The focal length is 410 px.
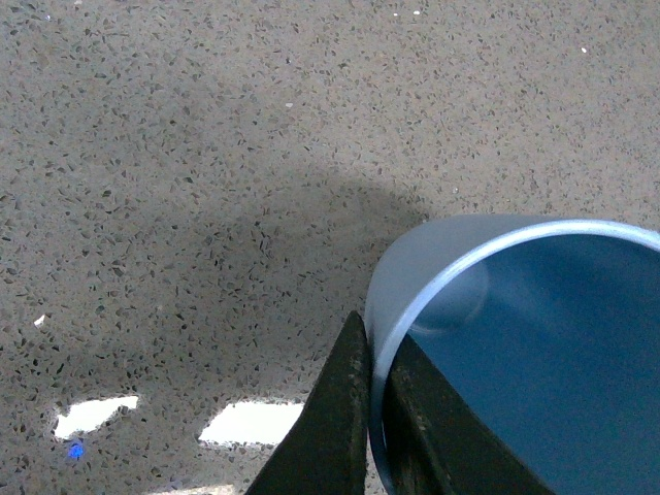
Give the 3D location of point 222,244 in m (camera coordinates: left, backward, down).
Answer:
(0.042, -0.163, -0.003)

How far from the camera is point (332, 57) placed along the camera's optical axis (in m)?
0.187

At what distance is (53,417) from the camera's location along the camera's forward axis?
14.1 centimetres

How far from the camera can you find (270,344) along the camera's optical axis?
0.548ft

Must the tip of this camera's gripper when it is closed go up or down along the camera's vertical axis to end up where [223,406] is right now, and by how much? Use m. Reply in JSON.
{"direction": "down", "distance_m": 0.041}

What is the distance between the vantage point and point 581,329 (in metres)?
0.125

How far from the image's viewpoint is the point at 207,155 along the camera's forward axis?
164mm

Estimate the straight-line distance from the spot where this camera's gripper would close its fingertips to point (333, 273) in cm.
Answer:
7.9

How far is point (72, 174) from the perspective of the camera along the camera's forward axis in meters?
0.147

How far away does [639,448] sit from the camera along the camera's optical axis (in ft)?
0.332

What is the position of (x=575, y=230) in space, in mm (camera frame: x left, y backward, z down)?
(-44, -73, -4)

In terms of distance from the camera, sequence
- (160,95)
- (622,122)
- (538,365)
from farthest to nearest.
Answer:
(622,122) > (160,95) > (538,365)

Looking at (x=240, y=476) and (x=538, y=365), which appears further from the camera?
(x=240, y=476)

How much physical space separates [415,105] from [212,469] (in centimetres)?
18.3

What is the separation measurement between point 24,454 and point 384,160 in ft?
0.585

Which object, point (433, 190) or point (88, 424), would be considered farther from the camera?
point (433, 190)

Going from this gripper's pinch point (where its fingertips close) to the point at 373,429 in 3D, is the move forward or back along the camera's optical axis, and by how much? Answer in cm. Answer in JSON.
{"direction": "back", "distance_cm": 2.2}

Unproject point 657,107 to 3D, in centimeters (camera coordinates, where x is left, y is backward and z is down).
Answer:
(-21.7, -27.1, -9.7)

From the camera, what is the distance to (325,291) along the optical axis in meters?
0.177

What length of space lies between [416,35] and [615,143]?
0.147 meters

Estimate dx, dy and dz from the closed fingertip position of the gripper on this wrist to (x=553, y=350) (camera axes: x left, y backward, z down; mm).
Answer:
(-63, -32, 13)

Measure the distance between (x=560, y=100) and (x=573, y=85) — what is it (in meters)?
0.017

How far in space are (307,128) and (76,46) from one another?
9.2 centimetres

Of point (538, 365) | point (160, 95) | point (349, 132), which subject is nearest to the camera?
point (538, 365)

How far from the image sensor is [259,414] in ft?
0.539

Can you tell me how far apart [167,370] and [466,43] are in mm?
214
